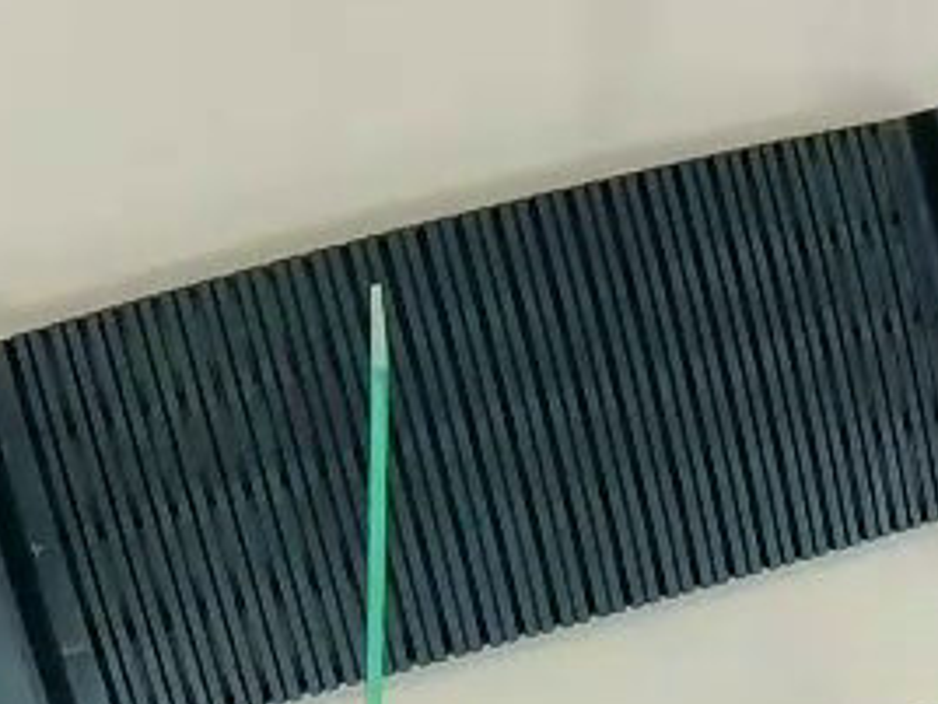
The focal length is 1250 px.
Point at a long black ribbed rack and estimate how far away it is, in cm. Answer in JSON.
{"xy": [715, 369], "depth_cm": 50.9}
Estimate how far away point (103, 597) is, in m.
0.52
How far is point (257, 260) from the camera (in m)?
0.52
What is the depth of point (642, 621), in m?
0.54
